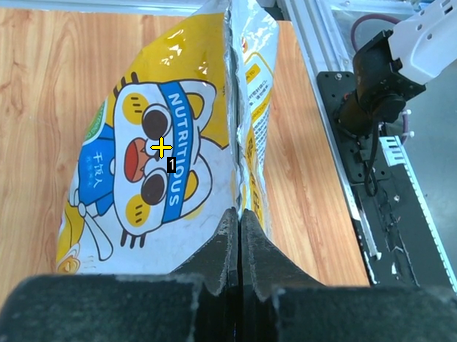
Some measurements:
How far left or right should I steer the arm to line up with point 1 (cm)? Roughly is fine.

6 cm left

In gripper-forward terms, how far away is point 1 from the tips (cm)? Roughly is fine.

8 cm

